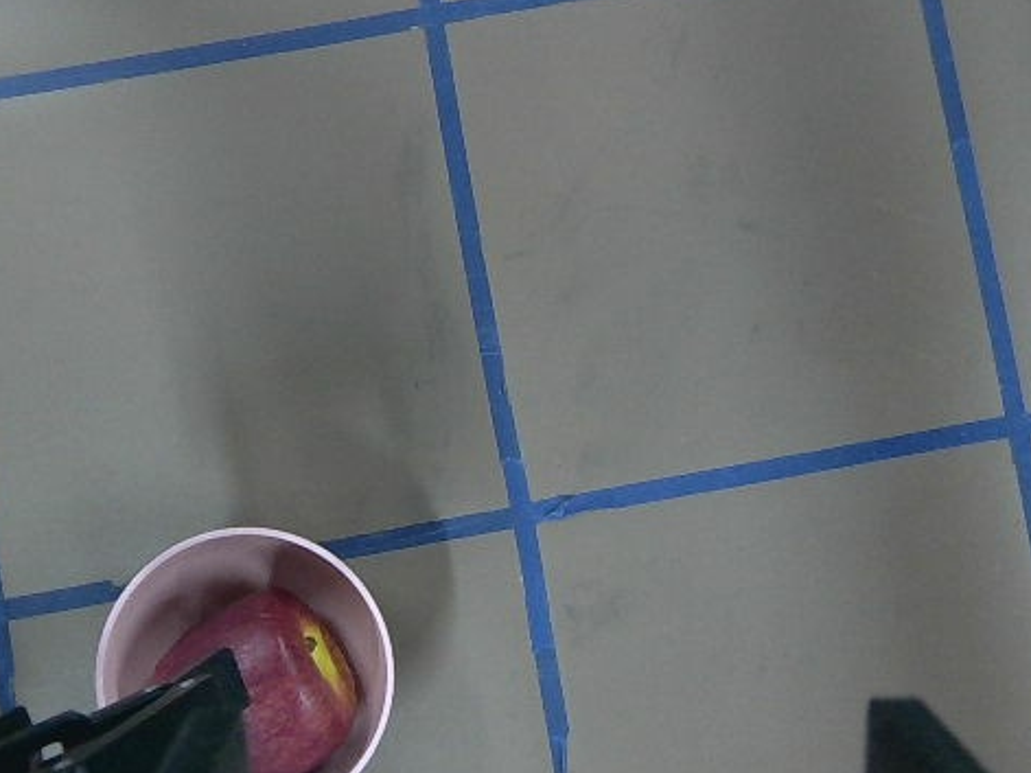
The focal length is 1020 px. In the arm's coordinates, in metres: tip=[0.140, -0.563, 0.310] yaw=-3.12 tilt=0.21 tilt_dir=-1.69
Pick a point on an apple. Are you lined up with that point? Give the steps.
Apple: at (303, 686)
Where the gripper would land: (490, 561)
Gap right in the picture ≈ -0.077 m
Gap up in the picture ≈ -0.042 m
Picture right, in the arm's axes = (cos(yaw), sin(yaw)) = (cos(-3.12), sin(-3.12)) = (-1.000, -0.022)
Picture up, in the arm's axes = (-sin(yaw), cos(yaw)) = (0.022, -1.000)
Move = gap right × picture right + gap up × picture up = -0.077 × (-1.000, -0.022) + (-0.042) × (0.022, -1.000) = (0.076, 0.044) m
Target = tip + move = (0.140, -0.563) + (0.076, 0.044) = (0.216, -0.519) m
Distance to move = √(0.076² + 0.044²) = 0.088 m
Lined up (within 0.02 m)? 0.088 ≥ 0.02, so no
